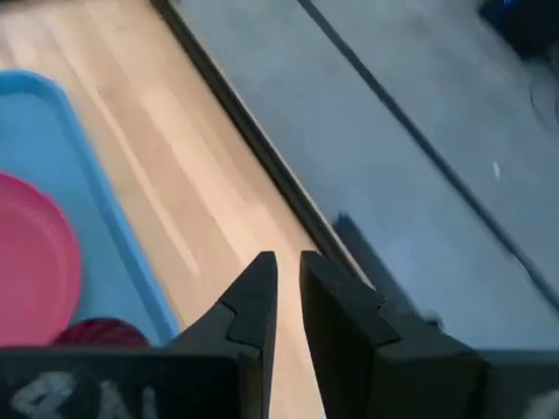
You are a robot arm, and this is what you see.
Prompt: Which is closer to the camera if you compare the spot at <537, 295> and the spot at <419, 75>?
Response: spot at <537, 295>

Prompt: Find the depth of the spot at <389, 208>. (in m)
Response: 1.78

Prompt: How far away from the viewer does the spot at <104, 213> sit, in m?
Response: 0.43

Prompt: Checking: how far is the spot at <473, 153> from my camera right now, in m?
Response: 2.11

